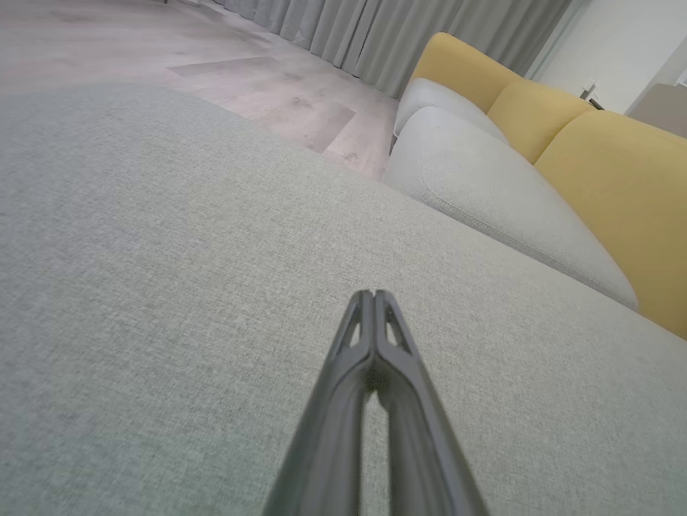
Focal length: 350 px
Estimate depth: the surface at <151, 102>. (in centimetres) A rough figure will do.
36 centimetres
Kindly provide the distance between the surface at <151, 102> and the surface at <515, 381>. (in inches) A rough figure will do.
16 inches
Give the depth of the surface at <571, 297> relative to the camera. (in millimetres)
374 millimetres
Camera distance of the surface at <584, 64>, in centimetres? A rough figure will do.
211 centimetres
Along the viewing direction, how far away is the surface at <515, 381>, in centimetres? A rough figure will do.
22 centimetres
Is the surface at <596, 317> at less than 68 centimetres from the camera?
yes
